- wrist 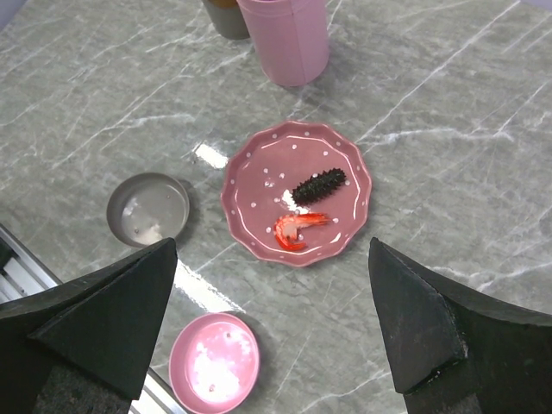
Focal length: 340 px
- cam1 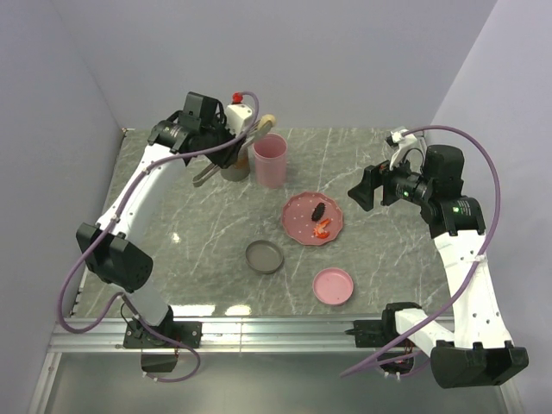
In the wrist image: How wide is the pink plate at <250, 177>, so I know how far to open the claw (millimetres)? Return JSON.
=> {"answer_mm": 193}
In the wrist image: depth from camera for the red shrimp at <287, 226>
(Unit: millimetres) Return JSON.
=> {"answer_mm": 433}
